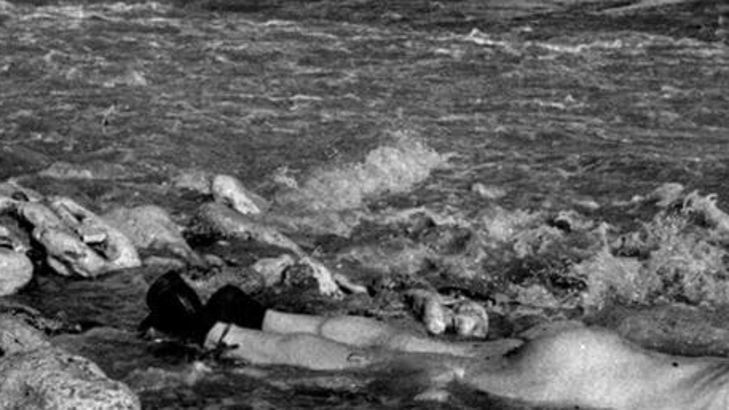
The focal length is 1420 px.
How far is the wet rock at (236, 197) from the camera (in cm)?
810.2
